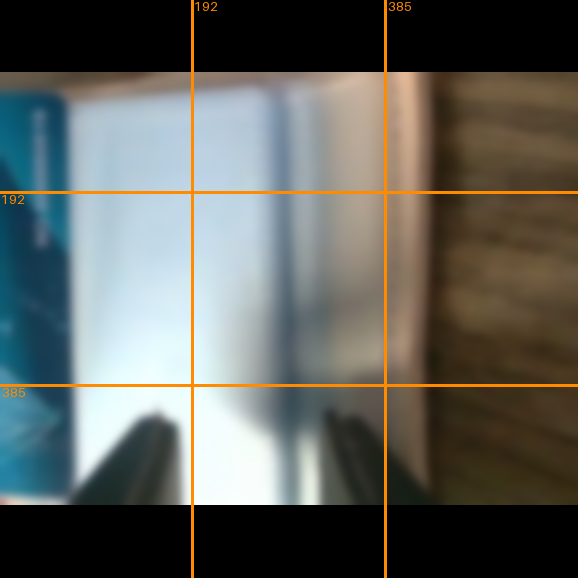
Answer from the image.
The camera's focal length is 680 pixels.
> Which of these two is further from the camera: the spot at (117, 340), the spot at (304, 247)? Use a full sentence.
Comparing how far the spot at (117, 340) and the spot at (304, 247) are from the camera, the farther is the spot at (117, 340).
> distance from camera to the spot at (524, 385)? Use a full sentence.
The distance from the camera to the spot at (524, 385) is 90 mm.
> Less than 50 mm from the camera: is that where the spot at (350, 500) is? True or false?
false
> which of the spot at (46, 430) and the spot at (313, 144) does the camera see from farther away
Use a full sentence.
As for the spot at (46, 430) and the spot at (313, 144), the farther away is the spot at (46, 430).
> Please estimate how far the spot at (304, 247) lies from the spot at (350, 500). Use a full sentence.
The distance separating the spot at (304, 247) and the spot at (350, 500) is roughly 35 mm.
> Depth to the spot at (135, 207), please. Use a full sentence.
By my estimate, the spot at (135, 207) is 118 mm from the camera.
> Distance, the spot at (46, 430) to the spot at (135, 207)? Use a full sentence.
From the spot at (46, 430) to the spot at (135, 207) it is 55 mm.
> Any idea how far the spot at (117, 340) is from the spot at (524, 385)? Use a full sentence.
Measured point to point, the spot at (117, 340) and the spot at (524, 385) are 73 mm apart.
